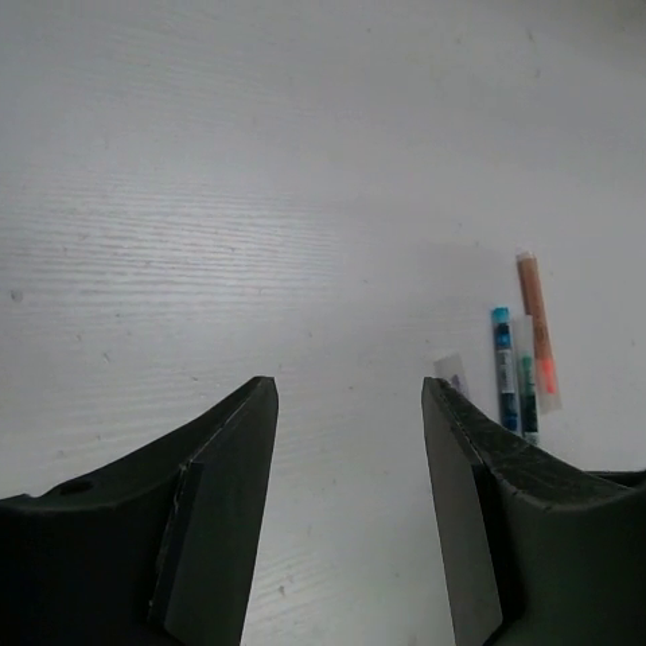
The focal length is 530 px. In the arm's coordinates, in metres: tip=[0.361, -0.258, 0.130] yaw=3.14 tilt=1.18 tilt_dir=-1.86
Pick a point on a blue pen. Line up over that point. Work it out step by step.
Blue pen: pixel (506, 373)
Going straight down, the gripper lands at: (209, 409)
Error right in the image ≈ 0.202 m
Error up in the image ≈ 0.030 m
Image right, in the arm's axes = (cos(yaw), sin(yaw)) = (cos(3.14), sin(3.14)) = (-1.000, 0.002)
Image up, in the arm's axes = (-sin(yaw), cos(yaw)) = (-0.002, -1.000)
Move = error right * image right + error up * image up = 0.202 * (-1.000, 0.002) + 0.030 * (-0.002, -1.000) = (-0.202, -0.030) m
Goal = tip + move = (0.361, -0.258) + (-0.202, -0.030) = (0.159, -0.288) m
Distance to move = sqrt((-0.202)^2 + (-0.030)^2) = 0.204 m
Already lined up (within 0.02 m)? 0.204 >= 0.02, so no
